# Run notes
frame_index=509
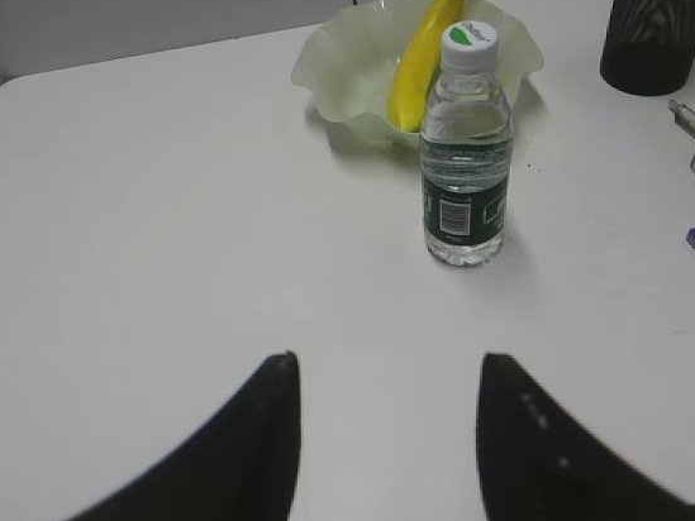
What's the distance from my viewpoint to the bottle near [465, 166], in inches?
Around 15.0 inches.
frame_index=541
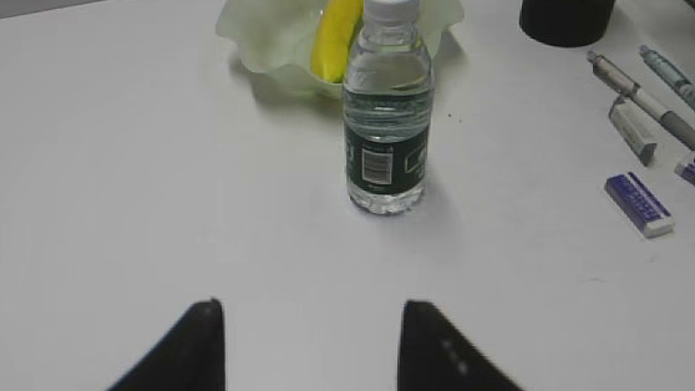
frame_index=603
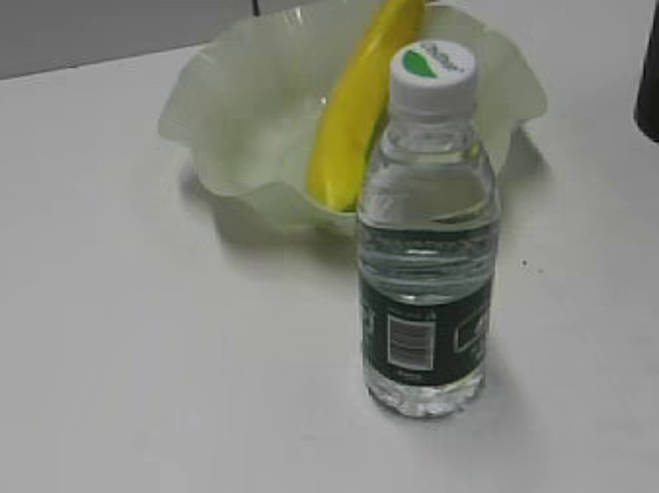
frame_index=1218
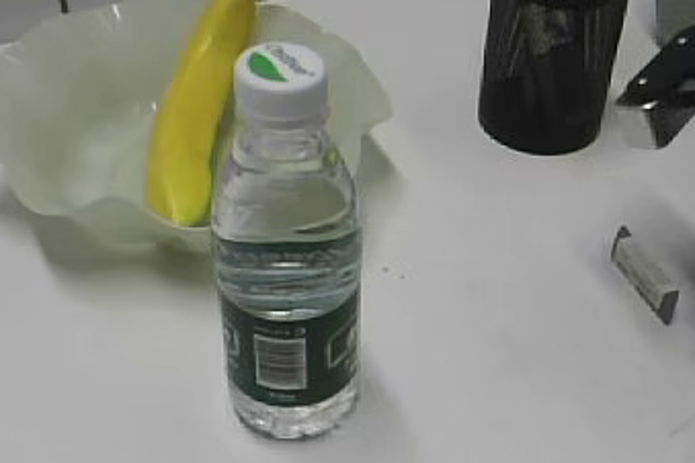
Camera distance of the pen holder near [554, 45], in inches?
Around 22.3 inches.
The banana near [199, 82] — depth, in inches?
Around 21.8 inches.
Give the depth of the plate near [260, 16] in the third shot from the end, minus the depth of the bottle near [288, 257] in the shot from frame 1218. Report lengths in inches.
8.7 inches.
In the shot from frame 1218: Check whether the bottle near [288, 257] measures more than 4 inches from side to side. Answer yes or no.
No.
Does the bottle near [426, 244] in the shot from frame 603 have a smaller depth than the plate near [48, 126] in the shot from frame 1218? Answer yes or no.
Yes.
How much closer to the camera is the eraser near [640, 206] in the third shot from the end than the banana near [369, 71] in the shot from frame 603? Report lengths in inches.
5.7 inches.
